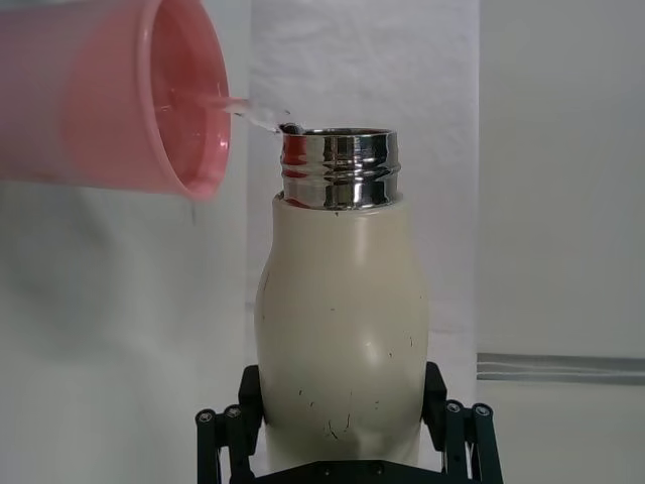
The estimated depth of the spot at <20, 196> from the camera is 16 cm.
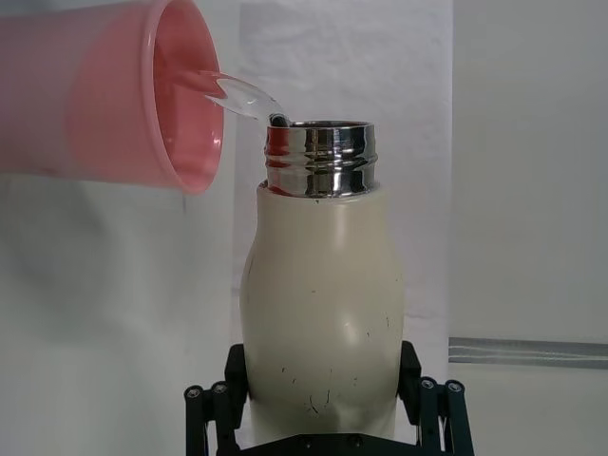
The estimated depth of the thermos @ <320, 313> from the camera is 13 cm.
